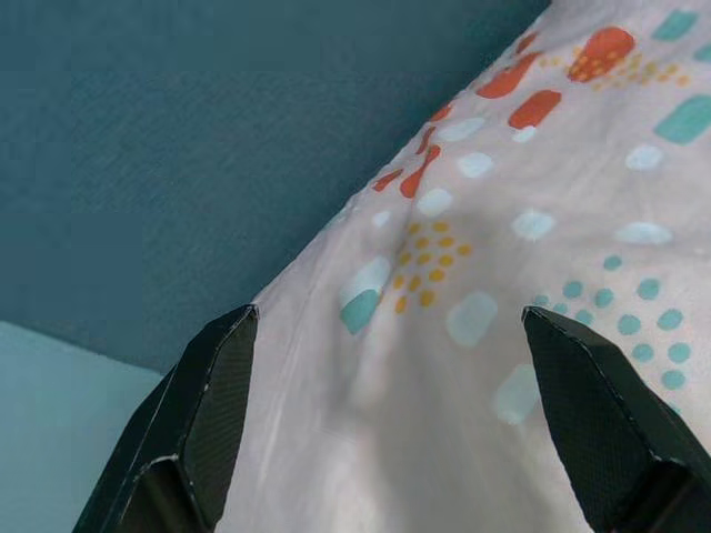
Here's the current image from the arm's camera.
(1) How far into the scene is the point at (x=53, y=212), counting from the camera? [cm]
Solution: About 33 cm.
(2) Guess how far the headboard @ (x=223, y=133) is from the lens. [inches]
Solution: About 15 in.
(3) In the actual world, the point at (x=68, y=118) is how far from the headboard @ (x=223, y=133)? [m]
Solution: About 0.11 m.
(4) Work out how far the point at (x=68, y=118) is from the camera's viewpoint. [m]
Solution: About 0.31 m.
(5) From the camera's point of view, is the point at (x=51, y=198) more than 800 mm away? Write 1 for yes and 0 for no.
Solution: 0
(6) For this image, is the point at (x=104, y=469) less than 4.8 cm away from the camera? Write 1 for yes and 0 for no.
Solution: 0
